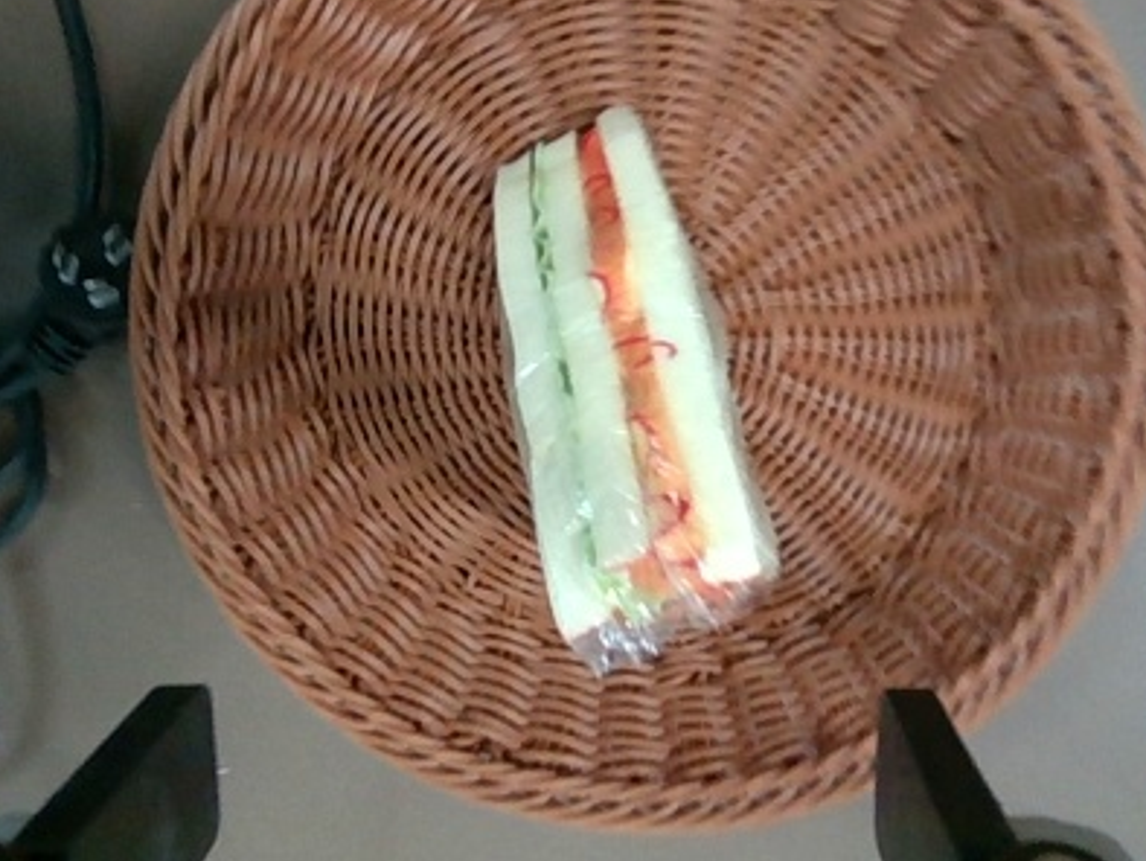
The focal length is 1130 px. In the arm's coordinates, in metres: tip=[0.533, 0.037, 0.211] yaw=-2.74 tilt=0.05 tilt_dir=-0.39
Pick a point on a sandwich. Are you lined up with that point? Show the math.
Sandwich: at (626, 399)
Spot straight below the gripper: (598, 520)
Gap right in the image ~ 0.006 m
Gap up in the image ~ 0.024 m
Image right, in the arm's axes = (cos(yaw), sin(yaw)) = (cos(-2.74), sin(-2.74)) = (-0.920, -0.391)
Image up, in the arm's axes = (-sin(yaw), cos(yaw)) = (0.391, -0.920)
Move = gap right * image right + gap up * image up = 0.006 * (-0.920, -0.391) + 0.024 * (0.391, -0.920) = (0.004, -0.024) m
Target = tip + move = (0.533, 0.037) + (0.004, -0.024) = (0.537, 0.013) m
Distance to move = sqrt(0.004**2 + (-0.024)**2) = 0.024 m
Lined up (within 0.02 m)? 0.024 >= 0.02, so no
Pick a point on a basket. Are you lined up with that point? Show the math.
Basket: at (981, 94)
Spot straight below the gripper: (598, 520)
Gap right in the image ~ 0.107 m
Gap up in the image ~ 0.100 m
Image right, in the arm's axes = (cos(yaw), sin(yaw)) = (cos(-2.74), sin(-2.74)) = (-0.920, -0.391)
Image up, in the arm's axes = (-sin(yaw), cos(yaw)) = (0.391, -0.920)
Move = gap right * image right + gap up * image up = 0.107 * (-0.920, -0.391) + 0.100 * (0.391, -0.920) = (-0.059, -0.134) m
Target = tip + move = (0.533, 0.037) + (-0.059, -0.134) = (0.474, -0.097) m
Distance to move = sqrt((-0.059)**2 + (-0.134)**2) = 0.146 m
Lined up (within 0.02 m)? 0.146 >= 0.02, so no
